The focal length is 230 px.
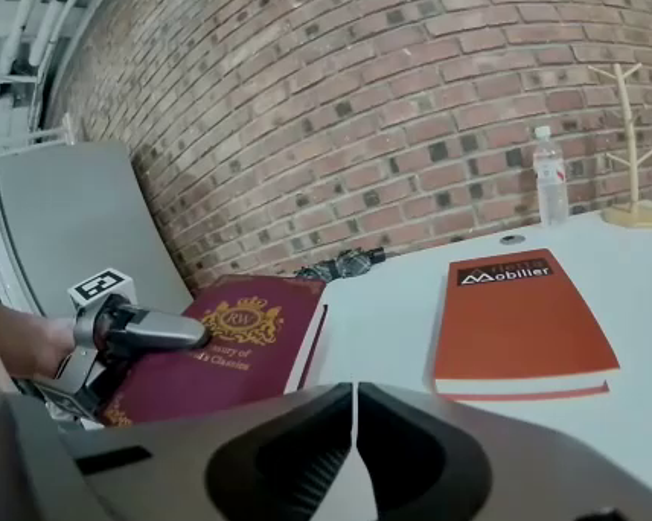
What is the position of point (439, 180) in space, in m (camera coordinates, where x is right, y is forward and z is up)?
(0.275, 0.509, 0.200)

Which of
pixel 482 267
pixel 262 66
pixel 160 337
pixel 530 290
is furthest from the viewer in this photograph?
pixel 262 66

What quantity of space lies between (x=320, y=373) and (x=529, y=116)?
699 millimetres

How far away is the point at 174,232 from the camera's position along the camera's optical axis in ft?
2.90

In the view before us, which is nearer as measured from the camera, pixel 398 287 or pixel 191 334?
pixel 191 334

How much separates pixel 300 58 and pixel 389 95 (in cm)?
25.5

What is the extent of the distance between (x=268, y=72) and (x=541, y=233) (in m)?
0.80

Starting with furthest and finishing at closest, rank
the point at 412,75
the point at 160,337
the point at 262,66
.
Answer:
the point at 262,66 → the point at 412,75 → the point at 160,337

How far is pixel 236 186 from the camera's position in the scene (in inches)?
27.74

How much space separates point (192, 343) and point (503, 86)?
2.404ft

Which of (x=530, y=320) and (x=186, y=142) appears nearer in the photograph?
(x=530, y=320)

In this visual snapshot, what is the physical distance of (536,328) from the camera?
0.566 ft

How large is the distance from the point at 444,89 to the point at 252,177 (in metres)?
0.57

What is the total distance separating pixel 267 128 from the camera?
601 mm

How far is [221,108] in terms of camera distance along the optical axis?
2.033 feet

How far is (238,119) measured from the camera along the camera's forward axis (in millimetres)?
617

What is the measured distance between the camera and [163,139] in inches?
28.82

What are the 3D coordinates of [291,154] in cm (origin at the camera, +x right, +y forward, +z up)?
(-9.8, 60.9, 29.1)

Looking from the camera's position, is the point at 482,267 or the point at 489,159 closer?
the point at 482,267

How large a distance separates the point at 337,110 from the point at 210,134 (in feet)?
1.38

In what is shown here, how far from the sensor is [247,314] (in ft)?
0.76

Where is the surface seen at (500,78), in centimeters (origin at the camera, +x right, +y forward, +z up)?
(38.6, 36.2, 43.1)

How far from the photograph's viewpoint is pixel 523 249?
1.216ft
